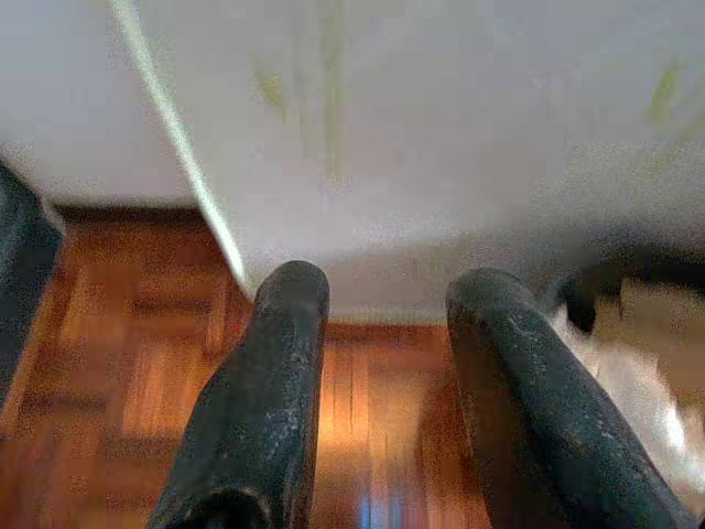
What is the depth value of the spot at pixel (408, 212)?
Around 436 mm
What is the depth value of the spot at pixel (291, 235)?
Around 472 mm
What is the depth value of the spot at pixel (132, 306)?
Around 694 mm
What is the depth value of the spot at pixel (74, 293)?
Around 708 mm
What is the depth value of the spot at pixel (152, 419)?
Around 612 mm
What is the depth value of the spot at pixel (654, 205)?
Around 433 mm
